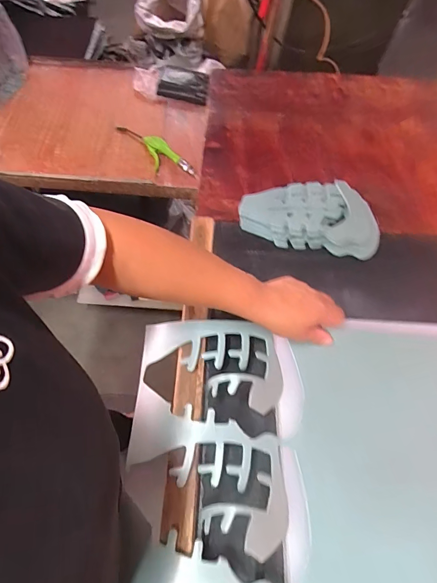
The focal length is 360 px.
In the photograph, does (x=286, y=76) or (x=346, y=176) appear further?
(x=286, y=76)

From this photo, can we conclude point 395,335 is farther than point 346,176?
No

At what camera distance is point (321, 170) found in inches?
24.96

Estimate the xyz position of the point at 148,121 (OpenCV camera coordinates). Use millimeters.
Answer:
(-202, -491, 993)

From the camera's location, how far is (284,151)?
656 millimetres

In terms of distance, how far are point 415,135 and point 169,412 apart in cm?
66.9

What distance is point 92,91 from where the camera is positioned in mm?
1012

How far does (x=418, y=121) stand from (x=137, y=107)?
2.319 ft

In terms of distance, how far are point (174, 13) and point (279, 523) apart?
2505mm

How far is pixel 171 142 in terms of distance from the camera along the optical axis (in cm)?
99.7

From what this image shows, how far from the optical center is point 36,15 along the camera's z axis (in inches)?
76.73

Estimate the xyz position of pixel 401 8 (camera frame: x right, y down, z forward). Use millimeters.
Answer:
(770, -1202, 1529)

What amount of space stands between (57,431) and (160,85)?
3.414ft

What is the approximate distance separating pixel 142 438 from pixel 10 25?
1120mm

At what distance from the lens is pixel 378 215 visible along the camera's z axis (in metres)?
0.611

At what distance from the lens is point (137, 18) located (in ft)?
6.361

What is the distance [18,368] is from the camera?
20.4 cm

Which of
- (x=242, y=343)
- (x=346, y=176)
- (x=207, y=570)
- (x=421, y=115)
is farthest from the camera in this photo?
(x=421, y=115)

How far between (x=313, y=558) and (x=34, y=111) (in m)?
1.148

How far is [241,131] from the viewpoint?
26.88 inches

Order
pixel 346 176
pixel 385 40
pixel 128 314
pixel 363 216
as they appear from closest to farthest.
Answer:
pixel 363 216 < pixel 346 176 < pixel 128 314 < pixel 385 40

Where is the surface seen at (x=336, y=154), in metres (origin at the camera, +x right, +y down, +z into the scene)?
(0.210, -0.250, 0.662)
